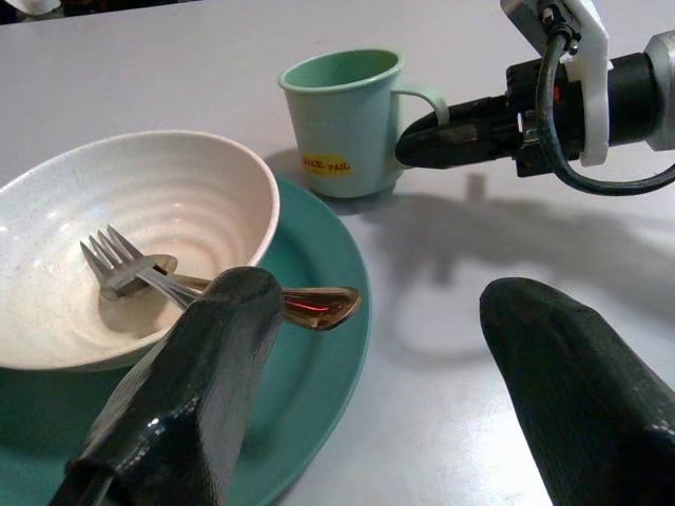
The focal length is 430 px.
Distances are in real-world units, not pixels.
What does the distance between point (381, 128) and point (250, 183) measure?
3.53 inches

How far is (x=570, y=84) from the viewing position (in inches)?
8.22

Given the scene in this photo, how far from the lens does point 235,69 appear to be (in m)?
0.445

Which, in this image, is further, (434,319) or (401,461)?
(434,319)

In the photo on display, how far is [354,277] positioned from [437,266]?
0.182 ft

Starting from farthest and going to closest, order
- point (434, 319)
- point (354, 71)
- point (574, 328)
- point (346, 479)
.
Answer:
point (354, 71)
point (434, 319)
point (346, 479)
point (574, 328)

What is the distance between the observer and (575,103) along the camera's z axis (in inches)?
8.23

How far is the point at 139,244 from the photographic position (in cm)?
24.9

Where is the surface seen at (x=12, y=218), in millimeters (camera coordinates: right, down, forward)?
(-168, -17, 218)

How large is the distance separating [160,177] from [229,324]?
0.210 m

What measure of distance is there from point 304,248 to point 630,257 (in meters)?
0.188

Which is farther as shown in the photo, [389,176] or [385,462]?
[389,176]

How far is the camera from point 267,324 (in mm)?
89

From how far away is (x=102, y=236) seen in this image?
24.3 cm

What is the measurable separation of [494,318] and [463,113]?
19.2 cm

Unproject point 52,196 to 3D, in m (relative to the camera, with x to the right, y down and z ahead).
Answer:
(-0.157, -0.030, 0.232)

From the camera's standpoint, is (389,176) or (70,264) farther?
(389,176)

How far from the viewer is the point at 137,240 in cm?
25.0

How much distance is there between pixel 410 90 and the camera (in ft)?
0.836

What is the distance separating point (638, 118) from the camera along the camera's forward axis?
0.211 metres

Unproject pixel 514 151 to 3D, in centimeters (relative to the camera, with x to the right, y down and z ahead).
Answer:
(9.8, -5.7, 24.5)

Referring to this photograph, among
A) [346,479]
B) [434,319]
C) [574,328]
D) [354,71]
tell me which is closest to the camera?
[574,328]

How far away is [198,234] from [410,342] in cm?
13.5
